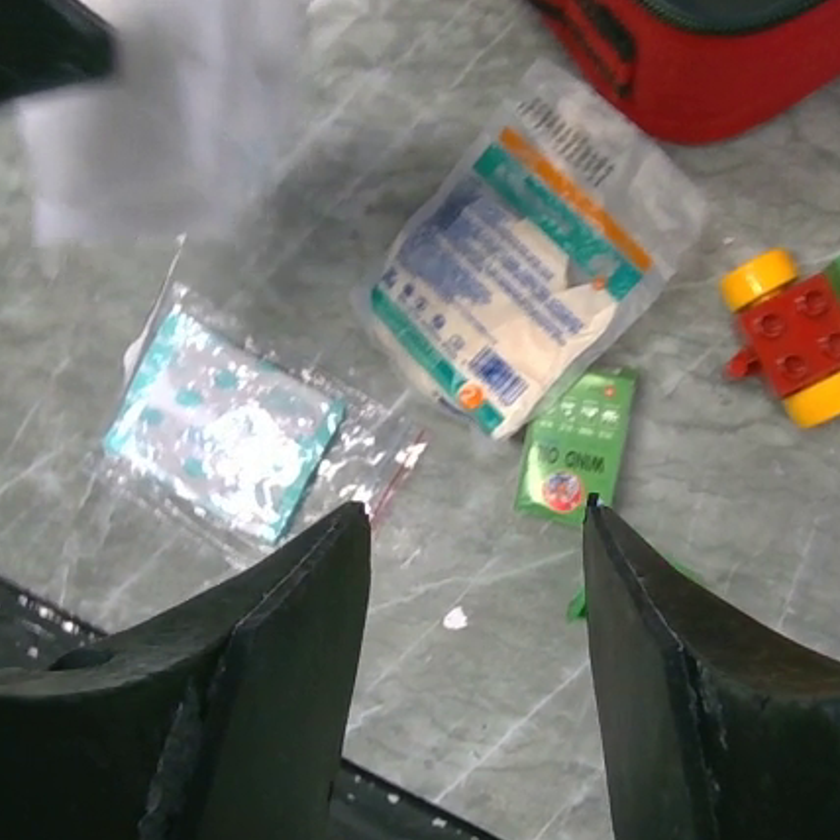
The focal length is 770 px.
Which of the teal-and-orange gauze packet seen at (517, 271) or the bagged teal sachet seen at (224, 438) would a right-to-left scan of the image pass over first?
the teal-and-orange gauze packet
Approaching the teal-and-orange gauze packet seen at (517, 271) to sweep it over to the bagged teal sachet seen at (224, 438): come at it from the left or right, in camera terms?
right
With y measured upward from the image's bottom edge, is the y of the teal-and-orange gauze packet seen at (517, 271) greater than the y of the small green sachet seen at (574, 442)?
yes
If each object's y is its pixel distance from the top edge of the image, which is nearer zero, the bagged teal sachet seen at (224, 438) or the teal-and-orange gauze packet seen at (517, 271)?
the teal-and-orange gauze packet
From one position equally far from both, which of the teal-and-orange gauze packet seen at (517, 271) or the small green sachet seen at (574, 442) would still fit entirely in the frame at a tighter zoom?
the small green sachet
Suppose I mirror this picture across its vertical axis. Would the small green sachet seen at (574, 442) then appear on the left or right?
left
